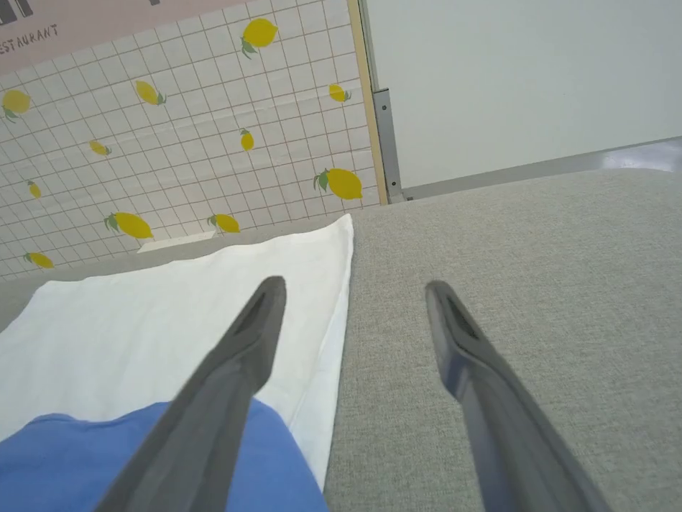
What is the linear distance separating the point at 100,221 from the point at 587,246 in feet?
3.632

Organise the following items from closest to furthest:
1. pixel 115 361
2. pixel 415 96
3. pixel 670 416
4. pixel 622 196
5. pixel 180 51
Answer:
1. pixel 670 416
2. pixel 115 361
3. pixel 622 196
4. pixel 180 51
5. pixel 415 96

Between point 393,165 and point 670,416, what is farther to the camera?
point 393,165

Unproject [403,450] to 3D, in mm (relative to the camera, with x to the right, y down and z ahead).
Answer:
(29, 90, 162)

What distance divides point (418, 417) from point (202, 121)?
2.743 feet

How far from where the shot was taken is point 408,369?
19.7cm

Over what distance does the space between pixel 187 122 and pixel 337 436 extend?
0.837 metres

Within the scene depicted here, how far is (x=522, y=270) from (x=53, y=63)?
100.1 cm

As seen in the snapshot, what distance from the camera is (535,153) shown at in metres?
1.027

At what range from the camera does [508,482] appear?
0.055 meters

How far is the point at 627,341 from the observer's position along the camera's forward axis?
0.618ft

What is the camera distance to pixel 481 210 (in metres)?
0.343

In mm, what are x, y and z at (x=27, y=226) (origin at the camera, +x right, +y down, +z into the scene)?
(-890, -85, 975)

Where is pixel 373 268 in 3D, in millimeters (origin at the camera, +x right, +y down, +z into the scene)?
(27, 11, 286)

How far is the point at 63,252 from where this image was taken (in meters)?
1.025

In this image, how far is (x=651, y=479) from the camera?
0.138 m

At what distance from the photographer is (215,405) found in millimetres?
66

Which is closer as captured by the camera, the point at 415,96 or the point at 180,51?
the point at 180,51

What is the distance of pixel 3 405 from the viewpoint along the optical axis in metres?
0.240

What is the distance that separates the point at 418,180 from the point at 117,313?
0.924 m

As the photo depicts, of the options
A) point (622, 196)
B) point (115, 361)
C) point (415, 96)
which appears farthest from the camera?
point (415, 96)

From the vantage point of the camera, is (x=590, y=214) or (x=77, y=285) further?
(x=77, y=285)

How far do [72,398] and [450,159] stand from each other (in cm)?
102.3
